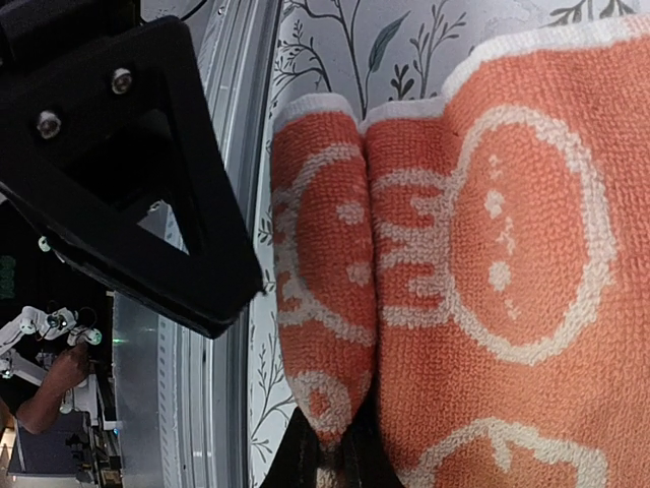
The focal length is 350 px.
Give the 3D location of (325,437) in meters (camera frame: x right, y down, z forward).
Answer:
(0.000, 0.047, 0.075)

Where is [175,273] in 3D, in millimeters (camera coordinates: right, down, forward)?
(-33, 7, 70)

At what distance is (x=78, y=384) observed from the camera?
2.234 feet

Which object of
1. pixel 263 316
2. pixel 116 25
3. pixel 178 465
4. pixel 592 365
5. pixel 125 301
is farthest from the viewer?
pixel 125 301

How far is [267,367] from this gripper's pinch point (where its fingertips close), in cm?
6.1

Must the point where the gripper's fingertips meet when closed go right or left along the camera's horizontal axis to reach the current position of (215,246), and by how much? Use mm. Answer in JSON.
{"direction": "left", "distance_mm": 26}

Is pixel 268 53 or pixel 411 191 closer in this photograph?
pixel 411 191

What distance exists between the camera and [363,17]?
0.427 ft

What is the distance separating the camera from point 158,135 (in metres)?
0.095

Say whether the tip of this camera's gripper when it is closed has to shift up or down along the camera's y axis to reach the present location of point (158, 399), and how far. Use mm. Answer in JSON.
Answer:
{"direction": "down", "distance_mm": 94}

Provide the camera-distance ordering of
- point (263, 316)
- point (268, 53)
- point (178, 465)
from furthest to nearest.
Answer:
point (178, 465), point (268, 53), point (263, 316)

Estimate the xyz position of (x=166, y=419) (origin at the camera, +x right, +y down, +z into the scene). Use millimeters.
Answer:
(-141, 156, 255)

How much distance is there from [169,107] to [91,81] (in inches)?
0.83

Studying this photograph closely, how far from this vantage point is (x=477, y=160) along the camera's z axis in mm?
72

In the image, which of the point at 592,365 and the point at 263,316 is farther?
the point at 263,316

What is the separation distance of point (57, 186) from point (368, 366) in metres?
0.083

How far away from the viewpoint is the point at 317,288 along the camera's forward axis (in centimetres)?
8.2

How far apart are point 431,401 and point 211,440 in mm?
172

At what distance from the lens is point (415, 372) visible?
0.252 feet

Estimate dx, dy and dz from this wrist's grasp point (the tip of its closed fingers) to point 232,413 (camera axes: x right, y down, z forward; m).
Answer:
(-0.061, 0.055, 0.100)

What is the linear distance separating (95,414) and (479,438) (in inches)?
39.40

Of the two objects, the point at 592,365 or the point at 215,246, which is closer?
the point at 592,365

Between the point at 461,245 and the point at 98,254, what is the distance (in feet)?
0.267

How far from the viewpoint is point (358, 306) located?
8.1cm

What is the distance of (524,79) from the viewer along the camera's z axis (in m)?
0.062

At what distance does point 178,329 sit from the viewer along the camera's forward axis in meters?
0.241
